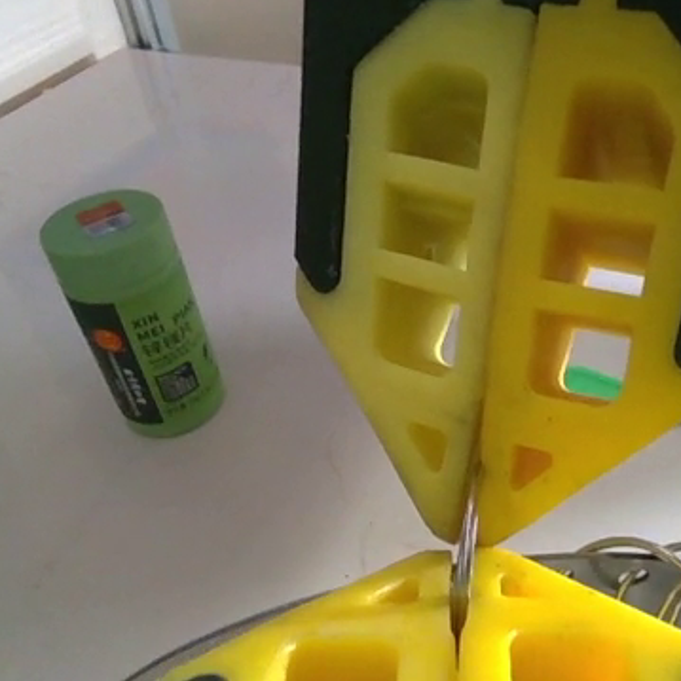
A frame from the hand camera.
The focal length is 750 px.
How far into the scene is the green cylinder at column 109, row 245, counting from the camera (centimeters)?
29 centimeters
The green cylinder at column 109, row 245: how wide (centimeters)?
5 centimeters
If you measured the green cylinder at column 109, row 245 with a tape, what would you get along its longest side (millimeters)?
113 millimeters
